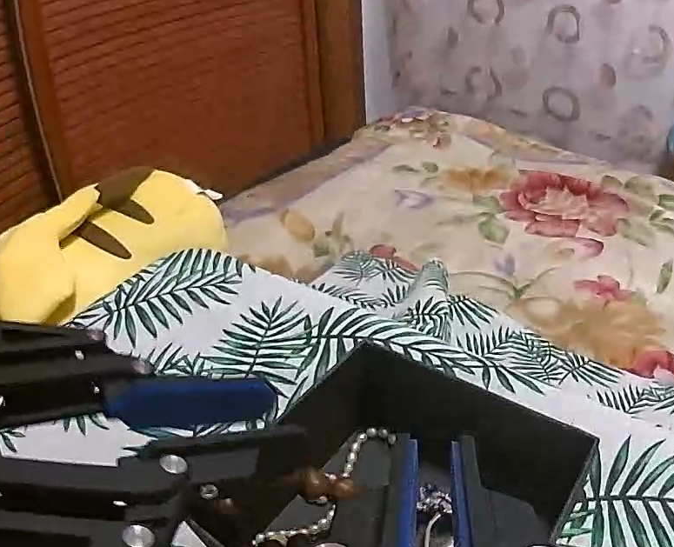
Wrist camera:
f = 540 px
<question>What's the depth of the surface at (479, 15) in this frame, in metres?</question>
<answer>The camera is 1.877 m from the surface at (479, 15).</answer>
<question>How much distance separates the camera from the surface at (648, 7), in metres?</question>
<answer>1.471 m, roughly.</answer>
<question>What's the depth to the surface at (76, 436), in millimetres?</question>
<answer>I'd estimate 315 mm.</answer>
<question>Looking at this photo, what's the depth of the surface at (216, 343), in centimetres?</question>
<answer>The camera is 37.5 cm from the surface at (216, 343).</answer>
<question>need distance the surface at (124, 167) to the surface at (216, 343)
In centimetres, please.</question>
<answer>Roughly 71.9 cm.</answer>
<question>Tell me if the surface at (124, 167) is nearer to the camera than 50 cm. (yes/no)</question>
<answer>no</answer>
